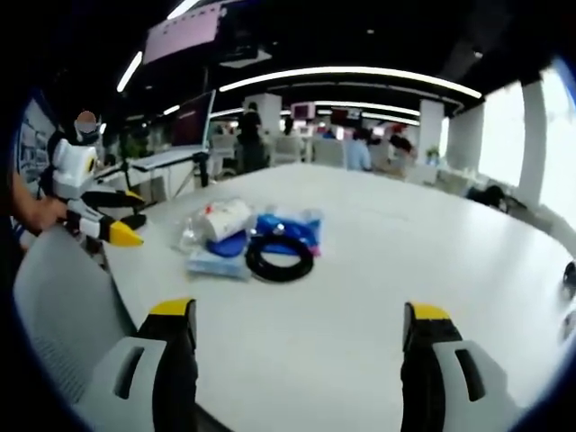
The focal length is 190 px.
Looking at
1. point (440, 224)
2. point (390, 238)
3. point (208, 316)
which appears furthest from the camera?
point (440, 224)

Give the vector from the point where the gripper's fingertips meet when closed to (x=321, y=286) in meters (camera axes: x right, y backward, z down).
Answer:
(0.024, -0.133, 0.042)

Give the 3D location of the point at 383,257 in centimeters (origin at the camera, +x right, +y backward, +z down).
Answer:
(16.1, -32.3, 7.2)

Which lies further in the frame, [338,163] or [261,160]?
[261,160]

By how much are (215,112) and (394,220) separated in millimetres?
5732

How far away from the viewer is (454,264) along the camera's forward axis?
11.43 inches

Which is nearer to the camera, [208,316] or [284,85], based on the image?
[208,316]

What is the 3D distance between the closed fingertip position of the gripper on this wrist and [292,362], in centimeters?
9.6

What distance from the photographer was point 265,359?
155mm

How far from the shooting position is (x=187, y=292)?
0.227m

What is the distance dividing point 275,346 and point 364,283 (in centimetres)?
16.0

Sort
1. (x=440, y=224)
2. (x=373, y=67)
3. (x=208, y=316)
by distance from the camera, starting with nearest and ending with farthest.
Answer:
(x=208, y=316), (x=440, y=224), (x=373, y=67)

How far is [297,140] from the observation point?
2.824 meters

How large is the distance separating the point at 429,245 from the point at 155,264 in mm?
569

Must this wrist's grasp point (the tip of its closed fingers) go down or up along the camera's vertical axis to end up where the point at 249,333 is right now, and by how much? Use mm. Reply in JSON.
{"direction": "down", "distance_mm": 74}

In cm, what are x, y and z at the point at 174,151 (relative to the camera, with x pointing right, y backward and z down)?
(-57.6, -72.1, -31.7)

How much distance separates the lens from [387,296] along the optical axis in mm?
238

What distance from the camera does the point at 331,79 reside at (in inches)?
160.13

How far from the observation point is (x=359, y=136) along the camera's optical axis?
212.0 cm

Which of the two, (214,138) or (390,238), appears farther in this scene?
(214,138)

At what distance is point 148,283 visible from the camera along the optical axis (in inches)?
8.84

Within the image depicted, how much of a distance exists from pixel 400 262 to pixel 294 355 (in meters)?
0.251

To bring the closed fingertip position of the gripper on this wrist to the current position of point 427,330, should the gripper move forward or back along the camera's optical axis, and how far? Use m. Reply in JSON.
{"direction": "back", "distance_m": 0.064}

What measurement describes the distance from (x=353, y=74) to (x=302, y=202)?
490.2 centimetres

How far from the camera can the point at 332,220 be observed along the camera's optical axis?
0.458 metres

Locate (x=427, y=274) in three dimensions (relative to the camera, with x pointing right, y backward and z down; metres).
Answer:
(0.233, -0.274, 0.098)

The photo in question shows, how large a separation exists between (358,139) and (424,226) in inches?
77.30
